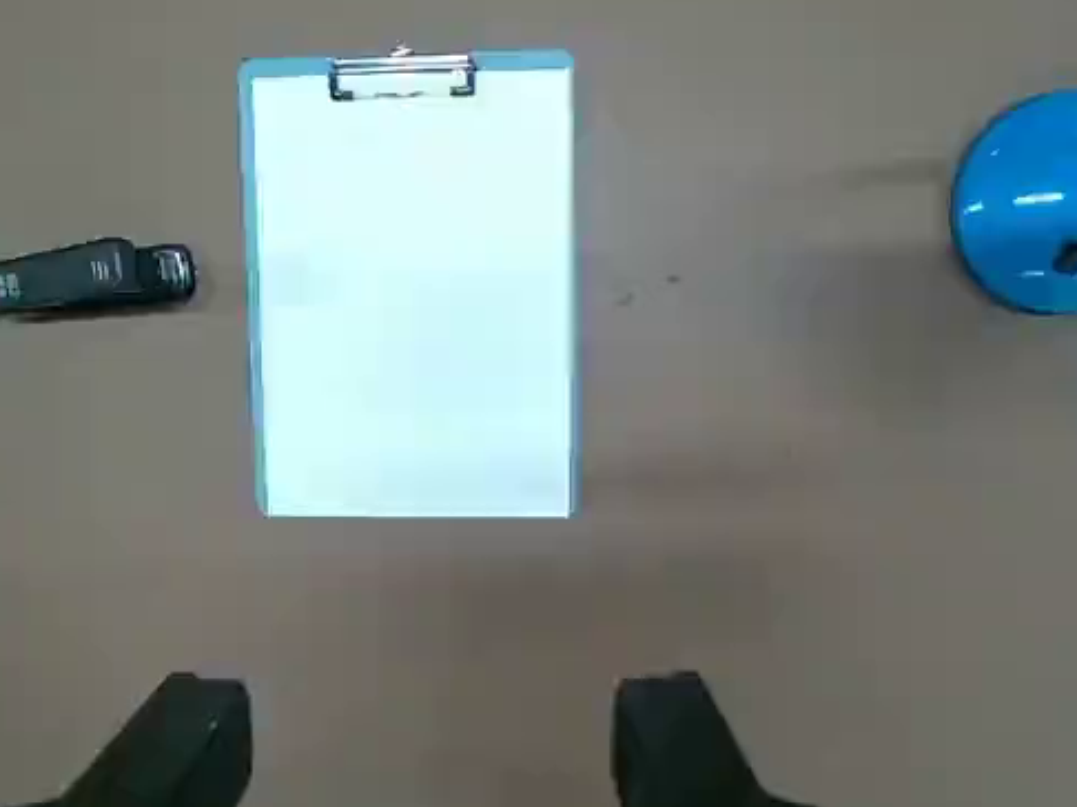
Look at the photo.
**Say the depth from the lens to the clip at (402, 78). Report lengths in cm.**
About 55.7 cm.

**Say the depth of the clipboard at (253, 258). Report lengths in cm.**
About 58.0 cm.

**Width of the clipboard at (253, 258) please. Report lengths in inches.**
About 8.8 in.

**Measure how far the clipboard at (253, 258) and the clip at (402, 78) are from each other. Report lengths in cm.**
About 15.4 cm.

